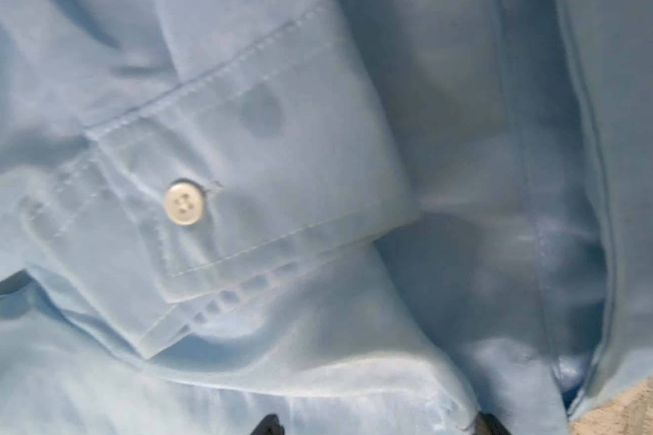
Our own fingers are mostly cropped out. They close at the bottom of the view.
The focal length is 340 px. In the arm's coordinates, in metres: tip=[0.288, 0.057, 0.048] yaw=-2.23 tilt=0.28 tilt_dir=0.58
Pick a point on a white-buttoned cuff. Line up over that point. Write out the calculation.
White-buttoned cuff: at (247, 180)
Where the gripper would land: (386, 383)
Gap right in the picture ≈ -0.038 m
Gap up in the picture ≈ 0.063 m
Picture right, in the arm's axes = (cos(yaw), sin(yaw)) = (cos(-2.23), sin(-2.23)) = (-0.612, -0.790)
Picture up, in the arm's axes = (-sin(yaw), cos(yaw)) = (0.790, -0.612)
Move = gap right × picture right + gap up × picture up = -0.038 × (-0.612, -0.790) + 0.063 × (0.790, -0.612) = (0.073, -0.009) m
Target = tip + move = (0.288, 0.057) + (0.073, -0.009) = (0.361, 0.048) m
Length of the move = √(0.073² + (-0.009)²) = 0.074 m
Already lined up (within 0.02 m)? 0.074 ≥ 0.02, so no
